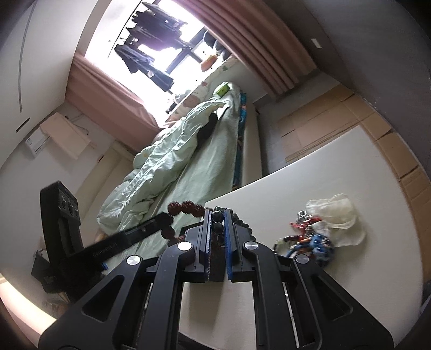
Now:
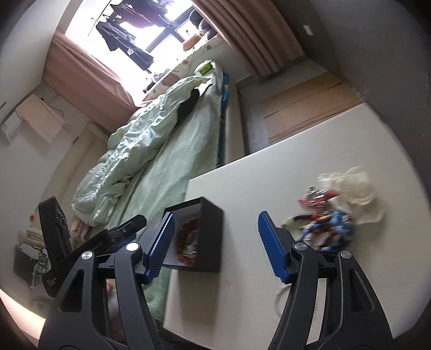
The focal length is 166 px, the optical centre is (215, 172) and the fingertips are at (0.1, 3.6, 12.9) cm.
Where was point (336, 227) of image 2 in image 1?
[314, 249]
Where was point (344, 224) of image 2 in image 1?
[320, 247]
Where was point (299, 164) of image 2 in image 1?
[294, 191]
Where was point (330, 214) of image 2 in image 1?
[311, 237]
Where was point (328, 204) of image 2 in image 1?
[311, 228]
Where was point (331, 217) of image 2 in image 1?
[311, 240]
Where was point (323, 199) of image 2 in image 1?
[309, 223]
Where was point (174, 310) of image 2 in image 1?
[184, 312]
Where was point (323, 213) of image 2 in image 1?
[309, 235]
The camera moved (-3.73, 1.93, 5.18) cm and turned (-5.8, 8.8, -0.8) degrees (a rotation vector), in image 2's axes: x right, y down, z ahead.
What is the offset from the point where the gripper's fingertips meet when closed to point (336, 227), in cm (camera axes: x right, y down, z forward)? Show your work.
Same point in image 1: (314, 249)
Lens distortion: too large to triangulate
Depth ~ 13.4 cm
Right of the camera ~ 12.8 cm
Down from the camera ~ 5.8 cm
Offset = (right, down, depth) - fingertips = (12.8, 5.8, 13.4) - (0.1, 3.6, 12.9) = (12.7, 2.2, 0.5) cm
Is that point where the fingertips would close? no
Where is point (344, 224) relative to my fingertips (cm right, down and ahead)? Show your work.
Same point in image 1: (320, 247)
Lens distortion: too large to triangulate
Depth ~ 13.0 cm
Right of the camera ~ 13.6 cm
Down from the camera ~ 5.6 cm
Offset = (right, down, depth) - fingertips = (13.6, 5.6, 13.0) - (0.1, 3.6, 12.9) = (13.5, 2.0, 0.1) cm
Is that point where the fingertips would close? no
